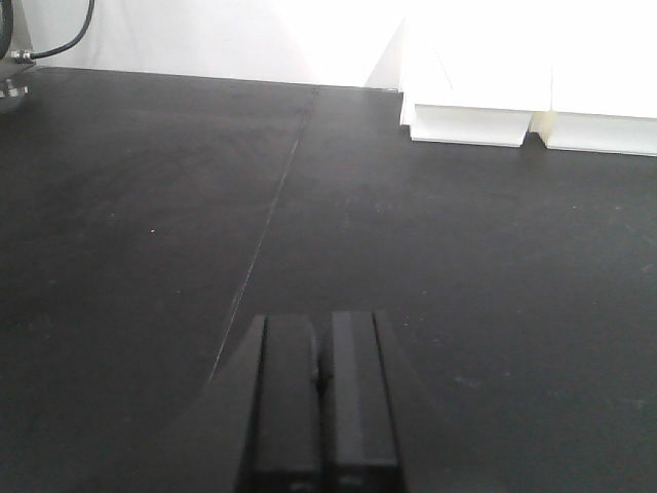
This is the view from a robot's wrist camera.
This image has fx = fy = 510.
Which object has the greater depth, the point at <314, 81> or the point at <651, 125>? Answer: The point at <314, 81> is the more distant one.
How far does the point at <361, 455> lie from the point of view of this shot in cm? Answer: That's 7.1 cm.
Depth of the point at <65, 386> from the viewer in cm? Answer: Maybe 29.9 cm.
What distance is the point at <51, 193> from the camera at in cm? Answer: Maybe 48.9 cm.
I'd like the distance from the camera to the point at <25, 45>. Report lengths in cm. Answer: About 70.7 cm from the camera.
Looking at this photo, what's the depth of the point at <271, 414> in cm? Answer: Around 8.2 cm.
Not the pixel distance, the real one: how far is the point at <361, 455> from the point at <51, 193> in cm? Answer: It's about 49.6 cm.
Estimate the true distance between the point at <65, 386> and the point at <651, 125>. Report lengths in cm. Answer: Close to 60.4 cm.
